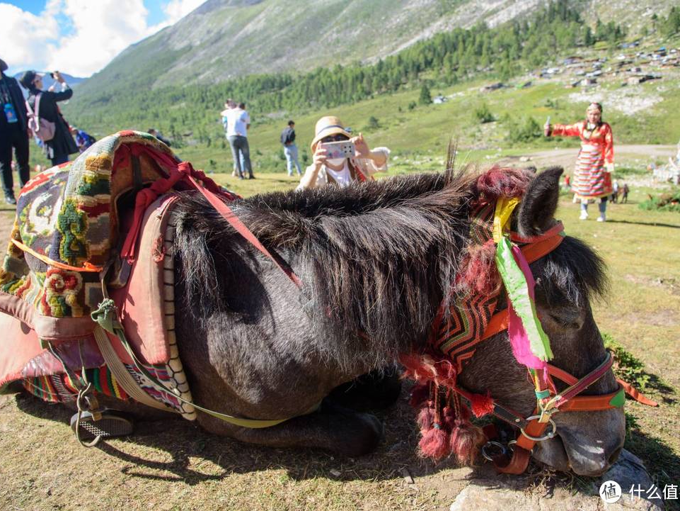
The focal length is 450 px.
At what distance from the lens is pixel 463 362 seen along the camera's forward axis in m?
2.11

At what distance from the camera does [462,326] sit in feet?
6.69

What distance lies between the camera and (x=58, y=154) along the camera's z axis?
7.84m

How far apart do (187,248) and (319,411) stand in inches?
48.3

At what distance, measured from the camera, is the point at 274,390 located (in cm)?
230

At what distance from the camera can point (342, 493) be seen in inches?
92.8

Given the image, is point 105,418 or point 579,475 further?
point 105,418

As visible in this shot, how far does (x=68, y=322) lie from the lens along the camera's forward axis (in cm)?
231

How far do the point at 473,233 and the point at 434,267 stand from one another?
0.23 metres

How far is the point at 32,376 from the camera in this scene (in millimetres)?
2676

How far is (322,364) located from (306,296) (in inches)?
14.6

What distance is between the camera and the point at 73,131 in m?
12.4

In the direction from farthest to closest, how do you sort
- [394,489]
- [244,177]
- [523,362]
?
[244,177] > [394,489] > [523,362]

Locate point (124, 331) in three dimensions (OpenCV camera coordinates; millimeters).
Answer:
(-1131, 398, 2342)

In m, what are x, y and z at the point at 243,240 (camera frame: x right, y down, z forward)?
(-0.52, -0.08, 2.38)

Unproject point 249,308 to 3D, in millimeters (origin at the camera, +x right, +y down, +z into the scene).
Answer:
(-466, 273, 2294)

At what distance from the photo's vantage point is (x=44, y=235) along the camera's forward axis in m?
2.47

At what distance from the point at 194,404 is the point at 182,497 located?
0.47m

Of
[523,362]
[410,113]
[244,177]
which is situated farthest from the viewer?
[410,113]

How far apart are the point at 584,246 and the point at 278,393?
165 centimetres

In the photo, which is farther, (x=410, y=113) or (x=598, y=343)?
(x=410, y=113)

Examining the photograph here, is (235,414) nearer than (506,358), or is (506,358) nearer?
(506,358)

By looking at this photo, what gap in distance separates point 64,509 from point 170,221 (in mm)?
1593
